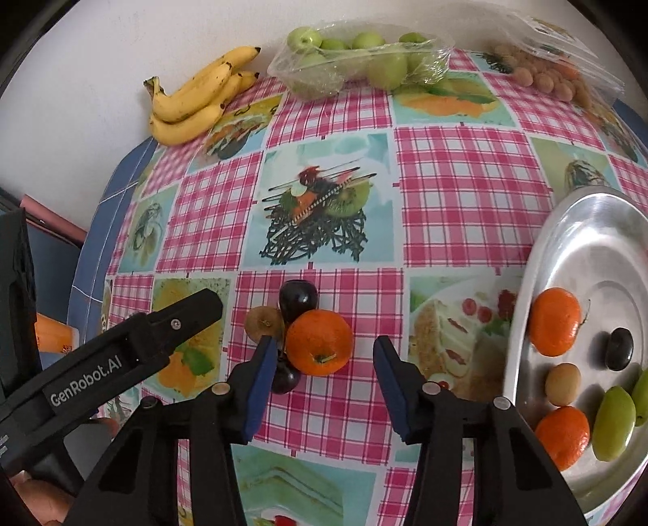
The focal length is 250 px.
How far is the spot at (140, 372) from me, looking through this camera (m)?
Close to 0.070 m.

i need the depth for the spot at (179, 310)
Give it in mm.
105 mm or so.

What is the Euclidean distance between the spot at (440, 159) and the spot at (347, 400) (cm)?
Estimated: 18.1 cm.

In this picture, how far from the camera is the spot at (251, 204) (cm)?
20.6 cm.

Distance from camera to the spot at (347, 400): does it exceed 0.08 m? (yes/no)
yes

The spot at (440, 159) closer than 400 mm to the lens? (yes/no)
yes

